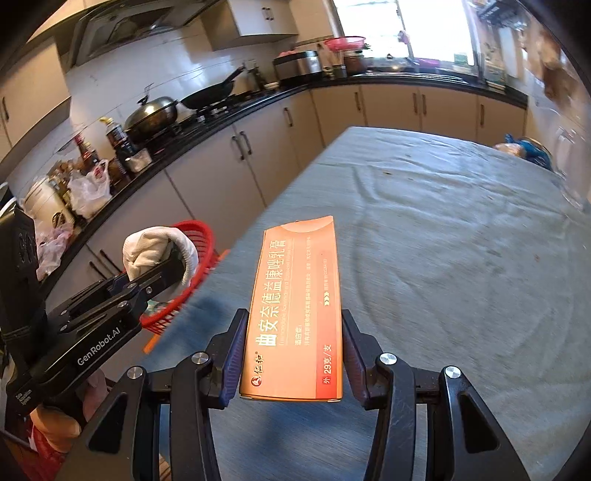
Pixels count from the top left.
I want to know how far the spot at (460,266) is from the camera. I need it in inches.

7.3

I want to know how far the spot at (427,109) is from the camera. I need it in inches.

37.4

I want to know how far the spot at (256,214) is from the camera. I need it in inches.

46.9

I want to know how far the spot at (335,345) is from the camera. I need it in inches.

3.7

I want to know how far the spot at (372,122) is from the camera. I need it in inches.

48.4

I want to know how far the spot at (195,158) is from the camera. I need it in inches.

31.3

